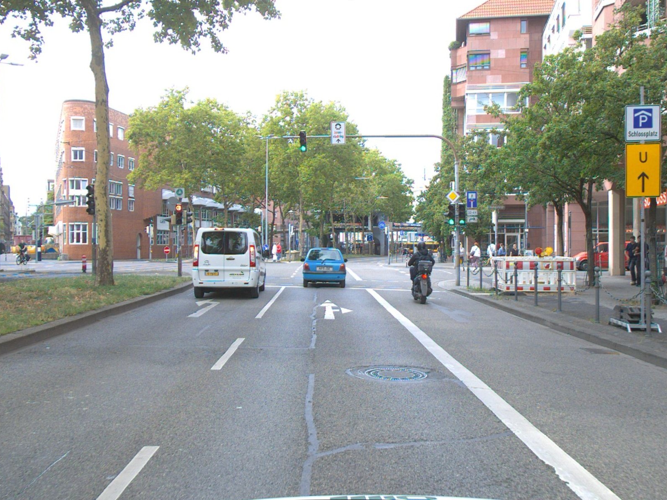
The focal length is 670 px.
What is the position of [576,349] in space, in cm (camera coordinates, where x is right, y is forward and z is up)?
(376, 1035, -147)

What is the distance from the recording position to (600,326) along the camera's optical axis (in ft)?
40.1

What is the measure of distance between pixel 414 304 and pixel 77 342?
9.70 meters

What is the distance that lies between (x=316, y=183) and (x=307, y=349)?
55162 mm

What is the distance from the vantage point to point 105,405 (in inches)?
258

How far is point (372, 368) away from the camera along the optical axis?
858cm

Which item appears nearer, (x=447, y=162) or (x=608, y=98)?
(x=608, y=98)

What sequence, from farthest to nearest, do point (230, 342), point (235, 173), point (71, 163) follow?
1. point (71, 163)
2. point (235, 173)
3. point (230, 342)

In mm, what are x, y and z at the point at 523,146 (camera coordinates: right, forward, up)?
(6261, 22050, 3253)

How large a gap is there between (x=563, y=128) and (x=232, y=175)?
63454 millimetres

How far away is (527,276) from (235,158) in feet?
173

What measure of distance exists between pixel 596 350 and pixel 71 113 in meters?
77.7

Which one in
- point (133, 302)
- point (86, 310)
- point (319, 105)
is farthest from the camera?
point (319, 105)

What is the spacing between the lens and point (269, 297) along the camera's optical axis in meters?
19.5

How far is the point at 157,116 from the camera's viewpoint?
227 feet

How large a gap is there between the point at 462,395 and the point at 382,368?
1.74m

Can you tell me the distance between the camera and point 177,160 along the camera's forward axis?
6705 cm

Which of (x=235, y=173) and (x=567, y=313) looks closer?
(x=567, y=313)

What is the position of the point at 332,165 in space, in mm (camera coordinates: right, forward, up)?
(-149, 67310, 8063)

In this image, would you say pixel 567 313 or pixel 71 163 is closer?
pixel 567 313

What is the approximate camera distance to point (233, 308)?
52.6 ft

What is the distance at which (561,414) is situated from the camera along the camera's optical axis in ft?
20.7

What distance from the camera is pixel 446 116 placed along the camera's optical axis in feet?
232
